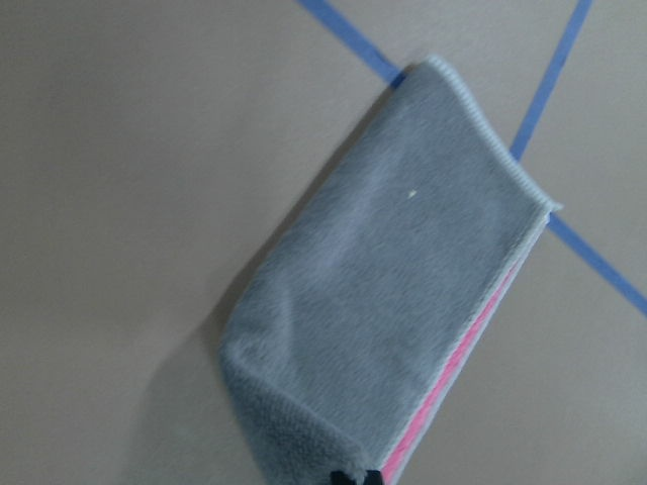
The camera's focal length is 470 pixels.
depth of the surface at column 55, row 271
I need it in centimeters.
17.7 centimeters from the camera.
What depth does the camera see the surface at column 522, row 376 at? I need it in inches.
Maybe 11.0 inches.
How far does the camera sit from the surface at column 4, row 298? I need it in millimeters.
171 millimeters.
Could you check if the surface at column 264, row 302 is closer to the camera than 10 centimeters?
no
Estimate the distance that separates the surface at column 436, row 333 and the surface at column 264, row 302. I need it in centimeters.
I get 9.6 centimeters.
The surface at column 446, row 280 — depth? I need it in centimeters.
Roughly 24.9 centimeters.
